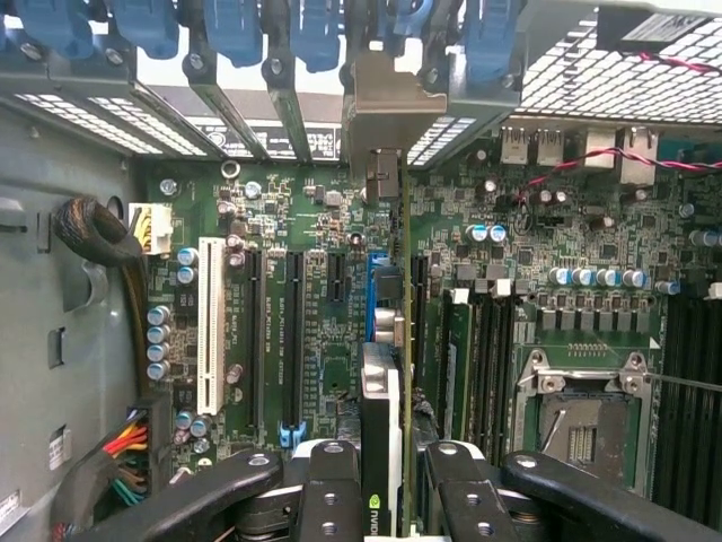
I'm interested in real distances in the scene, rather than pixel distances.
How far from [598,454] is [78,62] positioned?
284 millimetres

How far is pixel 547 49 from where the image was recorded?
130 mm

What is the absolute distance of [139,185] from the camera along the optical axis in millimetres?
220

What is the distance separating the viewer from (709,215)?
0.238m

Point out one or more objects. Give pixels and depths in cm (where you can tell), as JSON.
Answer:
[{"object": "motherboard", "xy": [292, 226], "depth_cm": 22.6}, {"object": "gpu", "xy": [380, 418]}]

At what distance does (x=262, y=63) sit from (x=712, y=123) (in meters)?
0.203

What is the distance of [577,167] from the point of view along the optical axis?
0.683ft

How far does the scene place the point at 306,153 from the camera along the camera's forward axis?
202 mm

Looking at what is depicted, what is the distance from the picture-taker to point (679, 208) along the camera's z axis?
23.6 cm

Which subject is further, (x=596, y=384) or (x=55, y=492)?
(x=596, y=384)

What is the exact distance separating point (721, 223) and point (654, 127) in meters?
0.084

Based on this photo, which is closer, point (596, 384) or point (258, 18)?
point (258, 18)

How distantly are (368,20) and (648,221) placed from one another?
0.200 meters

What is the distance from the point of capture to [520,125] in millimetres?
207

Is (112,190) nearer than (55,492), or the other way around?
(55,492)

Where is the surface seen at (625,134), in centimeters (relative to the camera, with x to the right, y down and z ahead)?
(12.2, -6.5, 20.2)

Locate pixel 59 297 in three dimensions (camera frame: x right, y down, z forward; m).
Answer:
(-0.114, 0.008, 0.166)

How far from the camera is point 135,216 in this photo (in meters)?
0.197
